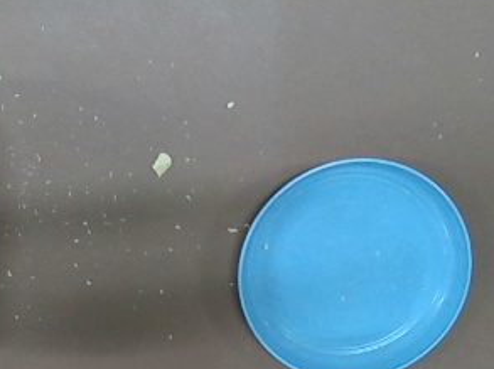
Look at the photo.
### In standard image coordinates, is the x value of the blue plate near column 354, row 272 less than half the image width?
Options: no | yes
no

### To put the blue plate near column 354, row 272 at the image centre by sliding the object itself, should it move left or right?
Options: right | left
left

